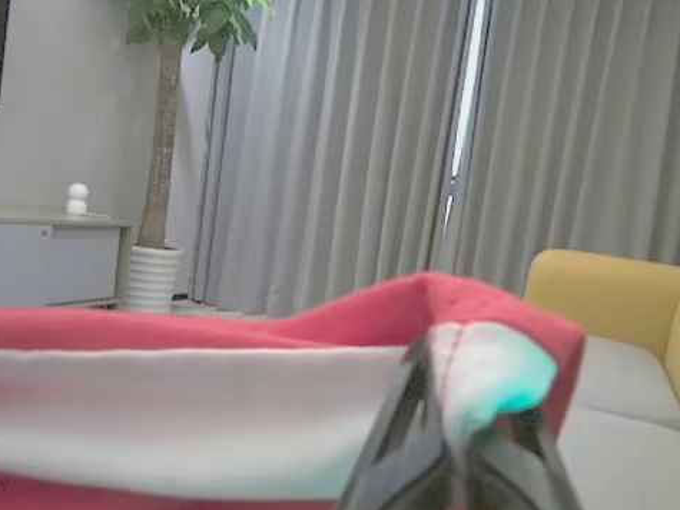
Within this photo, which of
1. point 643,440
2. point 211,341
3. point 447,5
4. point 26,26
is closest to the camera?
point 211,341

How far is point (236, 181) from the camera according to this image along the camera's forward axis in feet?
13.712

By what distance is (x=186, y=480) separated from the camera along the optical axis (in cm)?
11.4

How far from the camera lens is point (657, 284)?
100.70 inches

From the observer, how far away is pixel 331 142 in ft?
13.107

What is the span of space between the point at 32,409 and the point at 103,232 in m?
3.066

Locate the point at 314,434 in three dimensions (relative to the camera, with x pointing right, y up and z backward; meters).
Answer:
(-0.004, -0.027, -0.107)

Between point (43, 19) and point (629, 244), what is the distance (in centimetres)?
279.3

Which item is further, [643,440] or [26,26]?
[26,26]

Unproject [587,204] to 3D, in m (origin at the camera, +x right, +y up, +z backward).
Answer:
(1.263, 0.264, -3.496)

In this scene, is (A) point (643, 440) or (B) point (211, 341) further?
(A) point (643, 440)

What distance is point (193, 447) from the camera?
113 millimetres

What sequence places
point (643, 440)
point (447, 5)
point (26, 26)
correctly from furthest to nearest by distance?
point (447, 5) → point (26, 26) → point (643, 440)

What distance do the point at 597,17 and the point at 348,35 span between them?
132.6 centimetres

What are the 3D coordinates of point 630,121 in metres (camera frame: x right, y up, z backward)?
(1.456, 0.679, -3.422)

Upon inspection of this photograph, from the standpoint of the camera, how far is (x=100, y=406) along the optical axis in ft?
0.402

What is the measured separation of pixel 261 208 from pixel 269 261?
0.303 m

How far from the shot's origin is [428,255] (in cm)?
375.6

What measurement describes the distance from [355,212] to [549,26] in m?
1.408

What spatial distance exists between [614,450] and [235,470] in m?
1.257

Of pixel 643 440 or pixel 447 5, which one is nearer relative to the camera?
pixel 643 440

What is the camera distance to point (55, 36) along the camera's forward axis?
10.386 feet

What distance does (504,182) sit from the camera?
11.983 ft
